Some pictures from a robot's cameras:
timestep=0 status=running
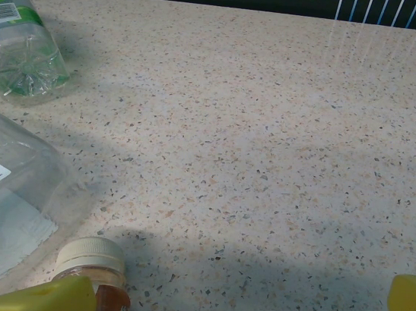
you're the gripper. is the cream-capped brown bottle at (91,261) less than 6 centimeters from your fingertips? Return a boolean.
false
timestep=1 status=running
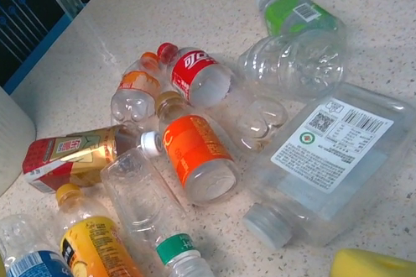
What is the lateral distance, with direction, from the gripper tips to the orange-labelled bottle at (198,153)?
right 3.3 centimeters
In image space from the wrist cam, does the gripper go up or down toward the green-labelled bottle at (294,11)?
up
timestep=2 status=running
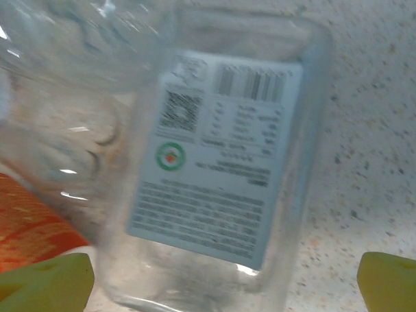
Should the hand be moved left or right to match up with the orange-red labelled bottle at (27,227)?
left
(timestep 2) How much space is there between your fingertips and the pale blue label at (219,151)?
4.5 centimeters
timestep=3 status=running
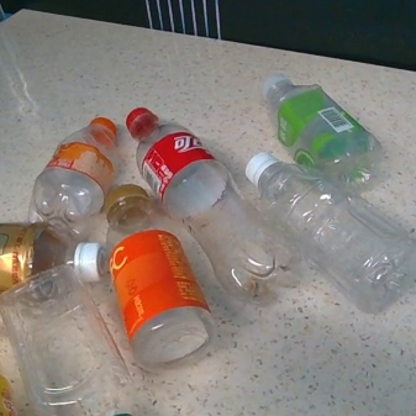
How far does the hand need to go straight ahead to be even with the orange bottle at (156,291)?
18.9 centimeters
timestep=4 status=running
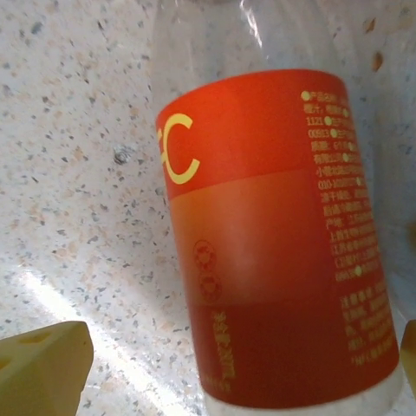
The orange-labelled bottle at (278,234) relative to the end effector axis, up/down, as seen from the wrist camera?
up 3.5 centimeters
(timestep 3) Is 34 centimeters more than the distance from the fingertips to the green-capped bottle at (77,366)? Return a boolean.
true
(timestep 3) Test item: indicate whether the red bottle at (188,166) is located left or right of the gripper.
left
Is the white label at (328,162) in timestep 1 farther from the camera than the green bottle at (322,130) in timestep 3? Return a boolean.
false
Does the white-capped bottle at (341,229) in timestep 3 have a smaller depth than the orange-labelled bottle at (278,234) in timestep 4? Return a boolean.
false
